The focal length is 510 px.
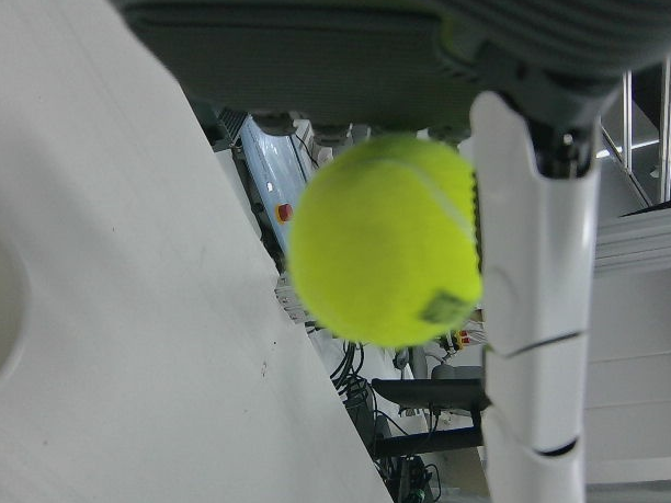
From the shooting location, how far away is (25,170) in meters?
0.330

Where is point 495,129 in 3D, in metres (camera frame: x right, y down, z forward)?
(0.026, -0.020, 0.083)

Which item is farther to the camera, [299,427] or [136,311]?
[299,427]

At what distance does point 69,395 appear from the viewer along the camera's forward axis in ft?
1.094

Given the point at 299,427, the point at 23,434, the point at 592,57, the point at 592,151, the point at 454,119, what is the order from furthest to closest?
the point at 299,427, the point at 23,434, the point at 454,119, the point at 592,151, the point at 592,57

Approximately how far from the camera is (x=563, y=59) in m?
0.063

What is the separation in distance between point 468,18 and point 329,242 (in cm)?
7.1

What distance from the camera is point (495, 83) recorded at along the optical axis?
0.077 meters

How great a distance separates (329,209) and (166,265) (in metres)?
0.356

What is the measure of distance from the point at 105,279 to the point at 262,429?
268mm

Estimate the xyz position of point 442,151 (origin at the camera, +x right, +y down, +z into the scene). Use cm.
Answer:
(2.6, -2.4, 12.3)

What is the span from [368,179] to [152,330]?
35.2cm

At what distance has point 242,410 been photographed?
0.530m

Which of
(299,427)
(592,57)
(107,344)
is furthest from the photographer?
(299,427)

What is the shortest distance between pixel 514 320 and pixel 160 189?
1.359ft

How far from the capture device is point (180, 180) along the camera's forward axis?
0.488m

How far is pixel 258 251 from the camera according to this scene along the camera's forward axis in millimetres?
625

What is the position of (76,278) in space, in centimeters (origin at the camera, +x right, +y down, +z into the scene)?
(-18.3, 1.9, 35.6)

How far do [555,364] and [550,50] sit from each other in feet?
0.211

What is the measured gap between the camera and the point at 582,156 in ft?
0.263

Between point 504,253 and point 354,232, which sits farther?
point 354,232

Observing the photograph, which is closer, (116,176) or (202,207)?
(116,176)

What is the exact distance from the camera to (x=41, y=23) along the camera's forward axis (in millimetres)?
359
